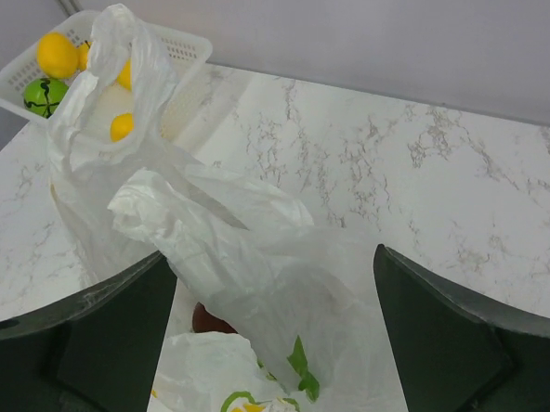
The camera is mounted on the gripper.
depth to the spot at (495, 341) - 7 cm.
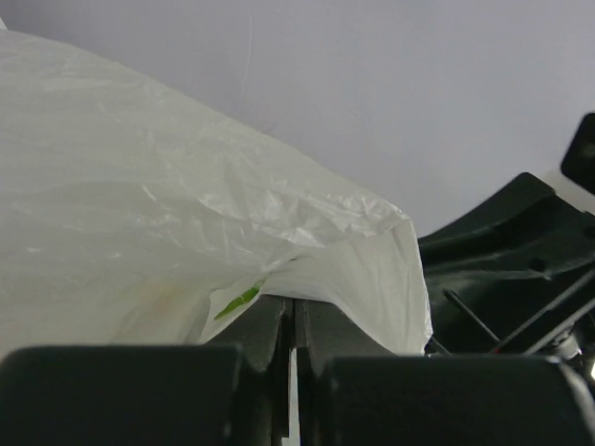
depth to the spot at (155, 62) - 56 cm.
